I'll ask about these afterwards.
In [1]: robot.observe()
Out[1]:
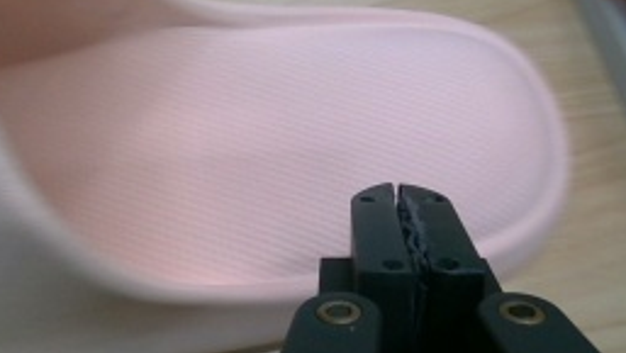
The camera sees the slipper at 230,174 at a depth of 15.6 centimetres.
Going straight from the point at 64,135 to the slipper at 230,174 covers 5.0 centimetres.
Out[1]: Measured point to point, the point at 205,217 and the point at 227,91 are 4.0 centimetres apart.
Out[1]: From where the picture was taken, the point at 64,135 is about 15.9 centimetres away.
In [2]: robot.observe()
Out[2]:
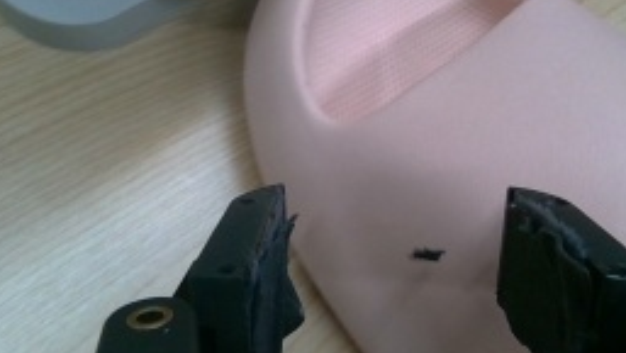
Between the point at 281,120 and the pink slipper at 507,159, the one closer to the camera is the pink slipper at 507,159.
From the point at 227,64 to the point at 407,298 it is 9.6 centimetres.
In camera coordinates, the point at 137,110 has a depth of 16.0 centimetres.
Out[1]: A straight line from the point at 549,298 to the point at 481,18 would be 10.5 centimetres long.
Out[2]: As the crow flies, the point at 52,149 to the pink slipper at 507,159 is 11.9 centimetres.
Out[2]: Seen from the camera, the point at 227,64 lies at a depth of 17.5 centimetres.
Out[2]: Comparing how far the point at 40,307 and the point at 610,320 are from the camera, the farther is the point at 40,307.
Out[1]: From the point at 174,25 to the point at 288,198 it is 6.6 centimetres.
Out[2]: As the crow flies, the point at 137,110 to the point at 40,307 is 6.1 centimetres.
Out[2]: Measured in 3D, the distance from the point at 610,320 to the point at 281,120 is 9.4 centimetres.
